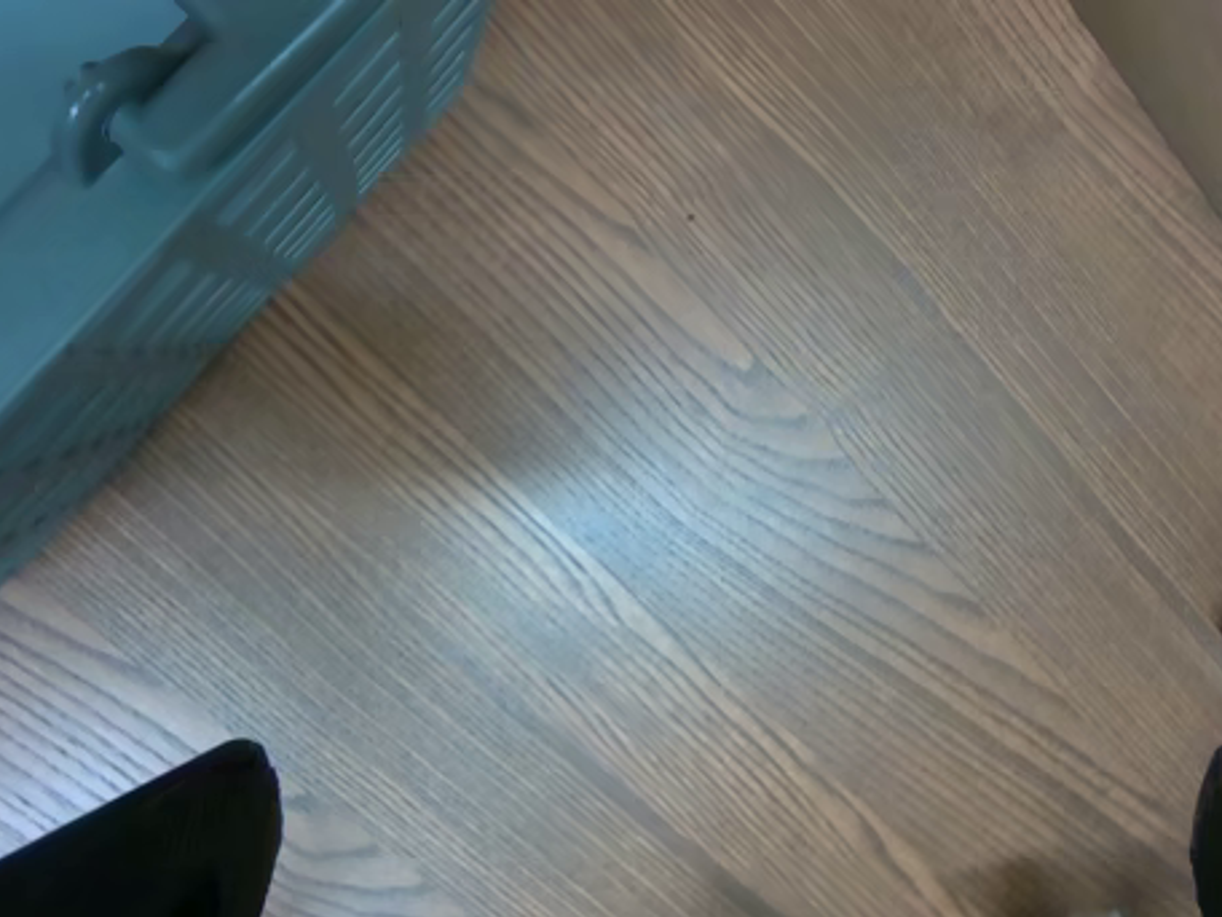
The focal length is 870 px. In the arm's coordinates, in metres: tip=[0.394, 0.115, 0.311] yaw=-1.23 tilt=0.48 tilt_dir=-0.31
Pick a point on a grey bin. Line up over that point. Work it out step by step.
Grey bin: at (38, 344)
Where the gripper would land: (516, 501)
Gap right in the picture ≈ -0.100 m
Gap up in the picture ≈ 0.053 m
Picture right, in the arm's axes = (cos(yaw), sin(yaw)) = (cos(-1.23), sin(-1.23)) = (0.334, -0.942)
Picture up, in the arm's axes = (-sin(yaw), cos(yaw)) = (0.942, 0.334)
Move = gap right * picture right + gap up * picture up = -0.100 * (0.334, -0.942) + 0.053 * (0.942, 0.334) = (0.017, 0.112) m
Target = tip + move = (0.394, 0.115) + (0.017, 0.112) = (0.411, 0.227) m
Length of the move = sqrt(0.017^2 + 0.112^2) = 0.113 m
Already lined up (within 0.02 m)? 0.113 >= 0.02, so no
